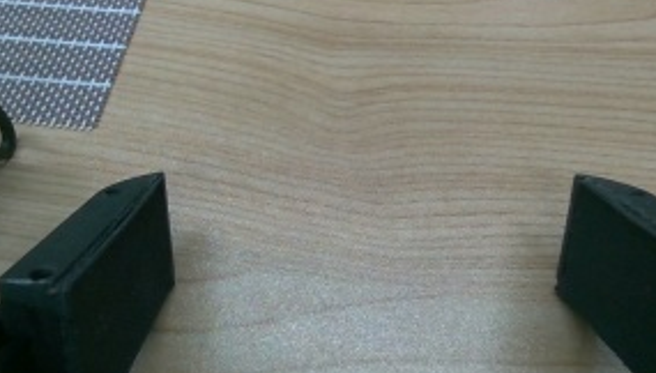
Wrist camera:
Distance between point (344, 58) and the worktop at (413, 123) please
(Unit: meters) about 0.026 meters
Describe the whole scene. Two black gripper fingers reach in from the lower left and lower right, with an empty stretch of light wood-grain surface between them. Part of a grey woven mat with pale lines shows in the top left corner, and a bit of a dark, curved object is visible at the left edge.
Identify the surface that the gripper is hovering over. It is a light brown surface with a wood-grain look.
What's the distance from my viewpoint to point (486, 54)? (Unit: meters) about 0.131 meters
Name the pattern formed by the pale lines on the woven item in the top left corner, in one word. Stripes
